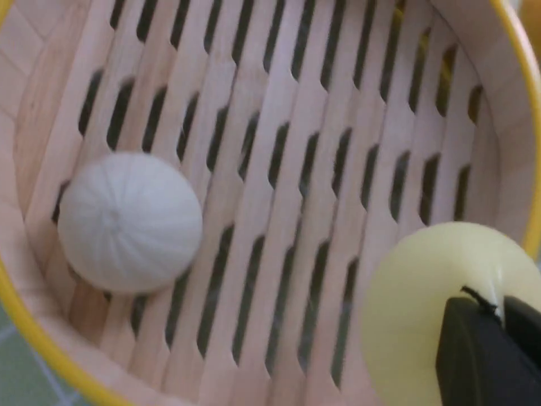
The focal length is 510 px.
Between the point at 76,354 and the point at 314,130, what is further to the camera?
the point at 314,130

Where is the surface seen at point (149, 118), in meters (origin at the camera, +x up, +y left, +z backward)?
(0.037, 0.053, -0.226)

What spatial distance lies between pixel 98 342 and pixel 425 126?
0.17 meters

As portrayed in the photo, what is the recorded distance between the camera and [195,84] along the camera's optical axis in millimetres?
231

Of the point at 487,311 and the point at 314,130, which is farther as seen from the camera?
the point at 314,130

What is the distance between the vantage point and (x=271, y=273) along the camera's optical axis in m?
0.22

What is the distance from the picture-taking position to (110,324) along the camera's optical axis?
0.21 metres

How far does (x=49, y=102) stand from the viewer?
0.727ft

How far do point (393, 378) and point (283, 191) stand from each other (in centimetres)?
11.7

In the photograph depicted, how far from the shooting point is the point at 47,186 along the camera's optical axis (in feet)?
0.70

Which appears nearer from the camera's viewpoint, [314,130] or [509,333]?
[509,333]

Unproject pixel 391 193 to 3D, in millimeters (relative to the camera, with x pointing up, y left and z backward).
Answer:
(4, -55, -228)

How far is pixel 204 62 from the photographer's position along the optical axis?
0.767 ft

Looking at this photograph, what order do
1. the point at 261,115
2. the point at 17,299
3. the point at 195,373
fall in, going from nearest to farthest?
the point at 17,299 → the point at 195,373 → the point at 261,115

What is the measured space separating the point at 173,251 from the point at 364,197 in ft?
0.29

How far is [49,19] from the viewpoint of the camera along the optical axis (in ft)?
0.71

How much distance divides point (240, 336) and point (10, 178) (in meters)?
0.11

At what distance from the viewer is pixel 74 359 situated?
0.565 ft

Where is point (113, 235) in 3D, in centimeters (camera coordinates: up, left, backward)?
(-1.2, 5.5, -18.0)

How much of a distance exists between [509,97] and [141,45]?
16.1 cm

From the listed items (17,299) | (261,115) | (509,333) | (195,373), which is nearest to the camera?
(509,333)

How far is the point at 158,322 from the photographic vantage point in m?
0.21

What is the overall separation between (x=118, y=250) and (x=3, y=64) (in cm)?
8.6
